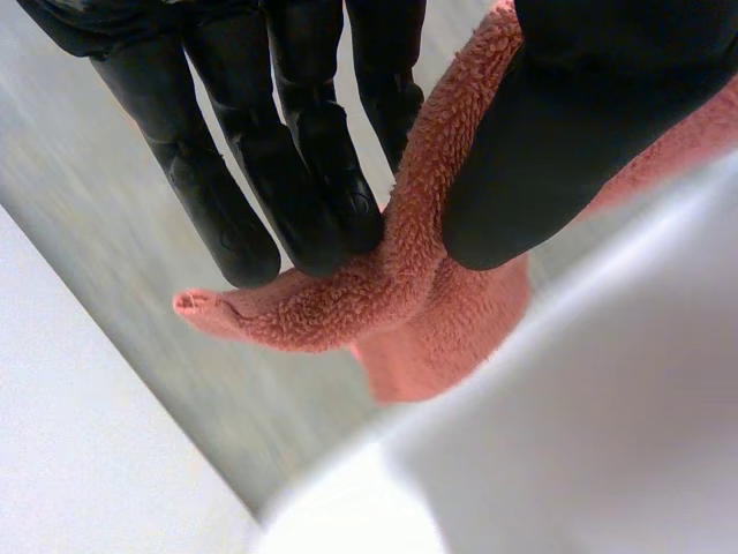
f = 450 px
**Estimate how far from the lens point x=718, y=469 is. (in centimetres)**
31.9 cm

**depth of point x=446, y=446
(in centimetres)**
53.8 cm

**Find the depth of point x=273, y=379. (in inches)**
27.1 in

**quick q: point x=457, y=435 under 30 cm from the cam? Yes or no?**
no

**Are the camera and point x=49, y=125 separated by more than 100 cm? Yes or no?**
no

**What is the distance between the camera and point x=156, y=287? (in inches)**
26.3 in

